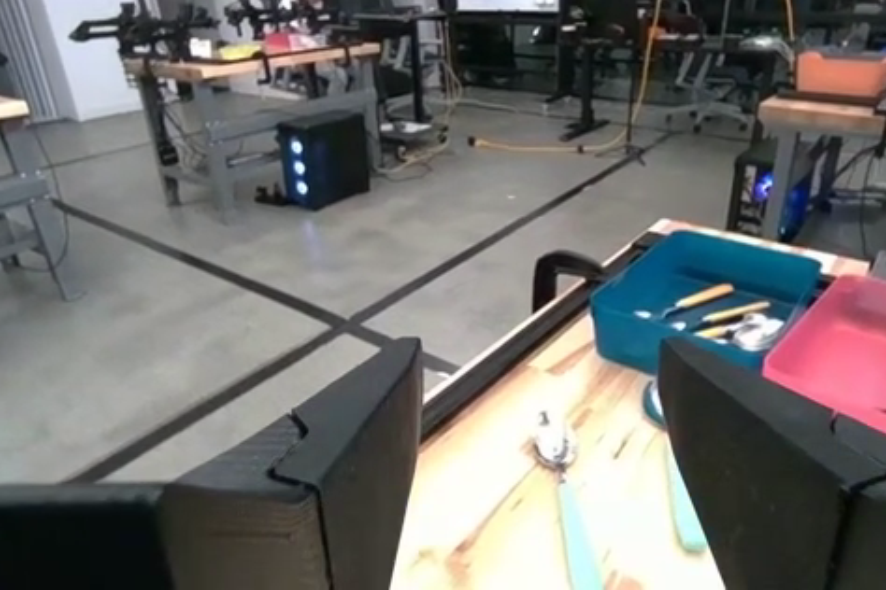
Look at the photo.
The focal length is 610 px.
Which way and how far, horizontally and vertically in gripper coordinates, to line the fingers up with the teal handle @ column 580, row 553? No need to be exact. Right 2 inches / down 11 inches
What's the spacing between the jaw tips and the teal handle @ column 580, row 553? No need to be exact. Roughly 15 inches
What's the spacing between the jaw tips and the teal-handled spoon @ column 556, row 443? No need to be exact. Roughly 17 inches
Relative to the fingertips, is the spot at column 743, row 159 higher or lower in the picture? Higher
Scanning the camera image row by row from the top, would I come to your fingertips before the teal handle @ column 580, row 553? Yes
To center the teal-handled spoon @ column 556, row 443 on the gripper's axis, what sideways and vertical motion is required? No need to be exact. Right 2 inches / down 11 inches
